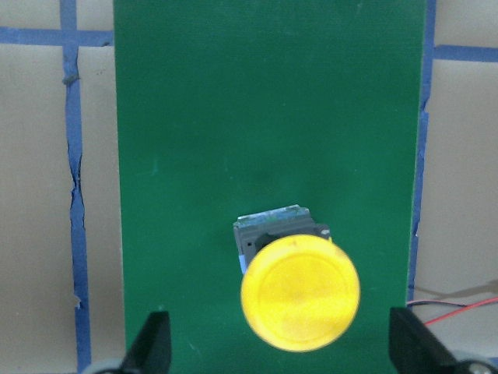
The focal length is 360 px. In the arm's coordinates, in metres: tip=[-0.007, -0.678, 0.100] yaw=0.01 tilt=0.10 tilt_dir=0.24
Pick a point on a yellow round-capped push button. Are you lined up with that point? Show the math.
Yellow round-capped push button: at (299, 292)
Spot straight below the gripper: (277, 317)
Error right in the picture ≈ 0.003 m
Error up in the picture ≈ 0.023 m
Picture right, in the arm's axes = (cos(yaw), sin(yaw)) = (cos(0.01), sin(0.01)) = (1.000, 0.010)
Picture up, in the arm's axes = (-sin(yaw), cos(yaw)) = (-0.010, 1.000)
Move = error right * picture right + error up * picture up = 0.003 * (1.000, 0.010) + 0.023 * (-0.010, 1.000) = (0.003, 0.023) m
New position = tip + move = (-0.007, -0.678) + (0.003, 0.023) = (-0.004, -0.655) m
Length of the move = sqrt(0.003^2 + 0.023^2) = 0.023 m
Lined up (within 0.02 m)? 0.023 >= 0.02, so no
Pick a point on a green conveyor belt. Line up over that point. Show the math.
Green conveyor belt: at (265, 118)
Spot straight below the gripper: (277, 317)
Error right in the picture ≈ 0.000 m
Error up in the picture ≈ 0.090 m
Picture right, in the arm's axes = (cos(yaw), sin(yaw)) = (cos(0.01), sin(0.01)) = (1.000, 0.010)
Picture up, in the arm's axes = (-sin(yaw), cos(yaw)) = (-0.010, 1.000)
Move = error right * picture right + error up * picture up = 0.000 * (1.000, 0.010) + 0.090 * (-0.010, 1.000) = (-0.001, 0.090) m
New position = tip + move = (-0.007, -0.678) + (-0.001, 0.090) = (-0.008, -0.588) m
Length of the move = sqrt((-0.001)^2 + 0.090^2) = 0.090 m
Already lined up (within 0.02 m)? 0.090 >= 0.02, so no
